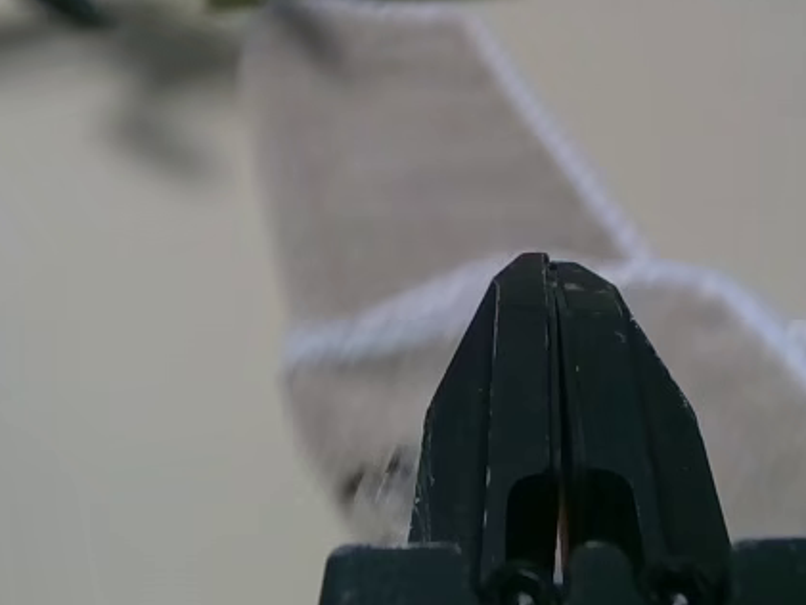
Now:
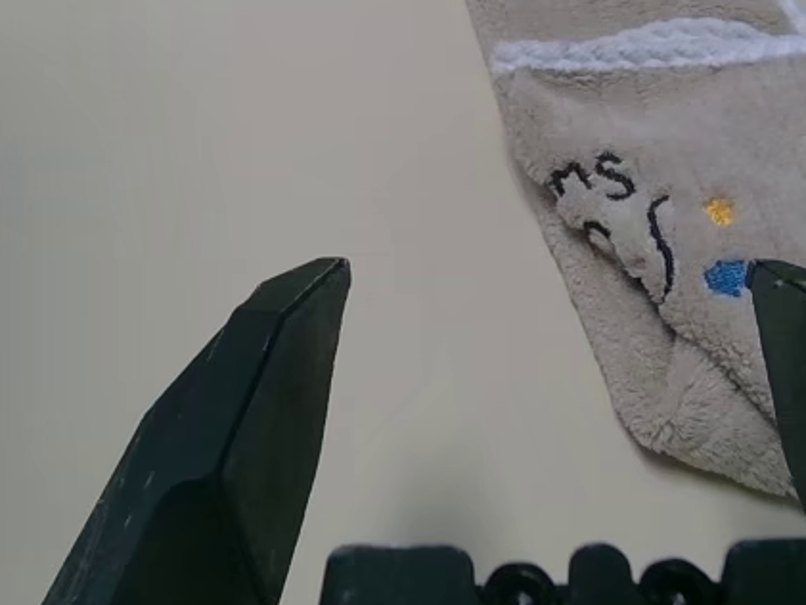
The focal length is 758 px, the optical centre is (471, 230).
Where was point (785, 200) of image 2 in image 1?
hidden
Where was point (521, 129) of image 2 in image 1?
[307, 434]
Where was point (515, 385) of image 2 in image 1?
out of view
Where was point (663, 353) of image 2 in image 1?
out of view
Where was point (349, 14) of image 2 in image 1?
[133, 308]
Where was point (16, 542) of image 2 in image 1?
out of view
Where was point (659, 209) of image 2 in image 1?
hidden
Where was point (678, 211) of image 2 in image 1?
hidden
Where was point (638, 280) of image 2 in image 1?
out of view
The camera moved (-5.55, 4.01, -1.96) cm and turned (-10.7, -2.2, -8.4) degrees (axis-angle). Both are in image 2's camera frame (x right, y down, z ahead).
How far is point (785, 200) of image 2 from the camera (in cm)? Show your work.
In image 1: hidden, so can't triangulate
Estimated depth ≈ 21.9 cm
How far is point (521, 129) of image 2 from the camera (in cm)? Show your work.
In image 1: (307, 434)
Lens distortion: small
With the camera's turn undone = (307, 434) rotated by (10.7, 2.2, 8.4) degrees = (325, 265)
Shift in x = 325 − 521 = -196 px
Pixels from centre = 325 − 471 = -146 px
Depth = (focal length × move right − pixels from centre × move ahead) / shift = (758 × (-5.55) − (-146) × (-1.96)) / (-196) = (-4206.9 − 286.16) / (-196) = -4493.06 / (-196) = 22.9 cm
